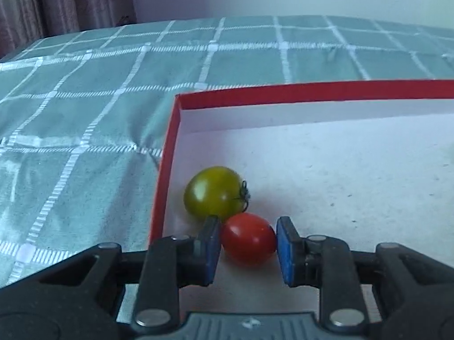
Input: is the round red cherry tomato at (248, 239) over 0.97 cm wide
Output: Yes.
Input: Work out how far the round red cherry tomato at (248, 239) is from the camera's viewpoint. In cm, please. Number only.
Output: 13.9
